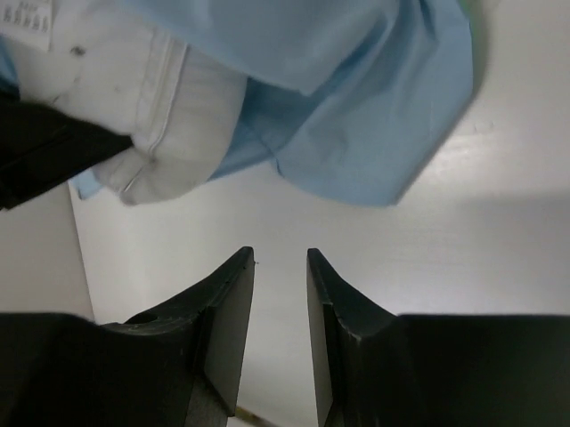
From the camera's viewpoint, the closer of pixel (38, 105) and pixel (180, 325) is pixel (180, 325).
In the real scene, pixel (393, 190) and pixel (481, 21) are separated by 127 mm, point to point.
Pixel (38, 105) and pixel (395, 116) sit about 242 mm from each other.
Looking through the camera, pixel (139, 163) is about 254 mm away.
